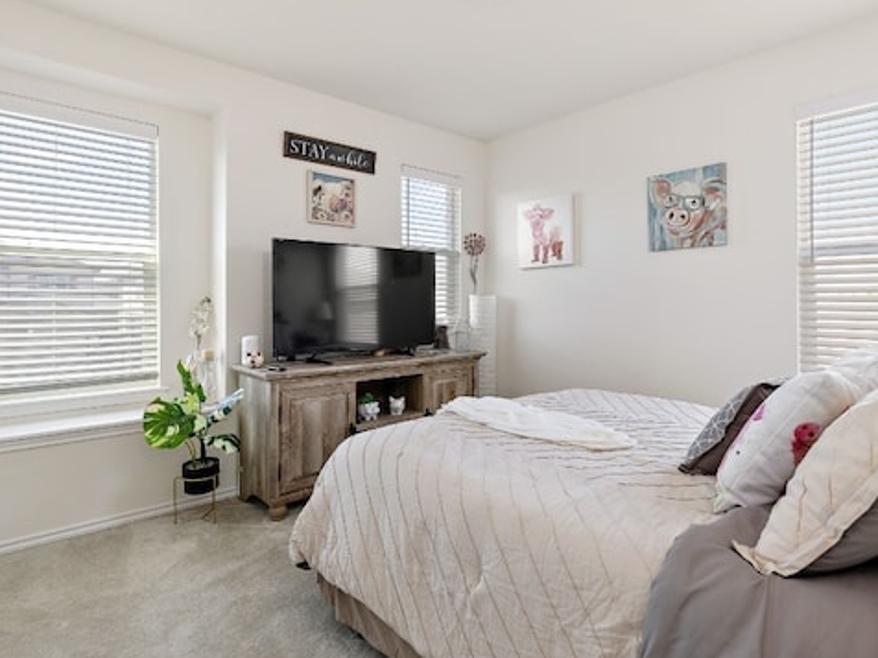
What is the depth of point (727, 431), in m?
1.532
